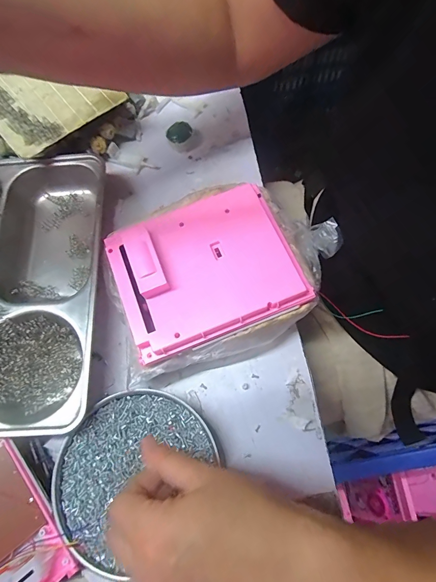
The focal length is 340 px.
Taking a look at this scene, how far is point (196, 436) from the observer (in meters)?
0.29

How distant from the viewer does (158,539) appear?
0.611ft

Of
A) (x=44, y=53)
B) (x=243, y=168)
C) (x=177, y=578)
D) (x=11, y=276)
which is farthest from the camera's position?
(x=243, y=168)

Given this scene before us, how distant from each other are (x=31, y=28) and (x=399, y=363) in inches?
17.02

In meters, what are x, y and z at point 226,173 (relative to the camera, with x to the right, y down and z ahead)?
(0.011, -0.141, 0.401)

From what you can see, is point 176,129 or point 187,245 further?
point 176,129

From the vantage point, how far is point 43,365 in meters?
0.31

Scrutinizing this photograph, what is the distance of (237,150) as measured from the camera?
1.325 ft

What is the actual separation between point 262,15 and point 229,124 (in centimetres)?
14.9

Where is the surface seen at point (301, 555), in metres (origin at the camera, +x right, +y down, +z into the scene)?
(0.046, 0.143, 0.182)

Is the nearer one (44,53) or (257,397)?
(44,53)

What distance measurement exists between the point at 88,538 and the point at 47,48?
0.36 metres

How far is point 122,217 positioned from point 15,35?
0.19 m

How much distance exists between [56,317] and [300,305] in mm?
227

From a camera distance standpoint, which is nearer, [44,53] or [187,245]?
[44,53]

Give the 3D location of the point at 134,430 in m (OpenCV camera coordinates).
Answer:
(-0.074, 0.123, 0.296)

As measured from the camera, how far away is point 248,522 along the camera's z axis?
19.3cm

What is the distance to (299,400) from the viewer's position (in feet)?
1.02

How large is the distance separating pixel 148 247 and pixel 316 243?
6.72 inches

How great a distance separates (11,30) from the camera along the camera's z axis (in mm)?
203

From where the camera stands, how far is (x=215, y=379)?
321 mm

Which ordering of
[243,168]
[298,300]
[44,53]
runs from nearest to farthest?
[44,53]
[298,300]
[243,168]

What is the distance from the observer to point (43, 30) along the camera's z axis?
0.22 meters
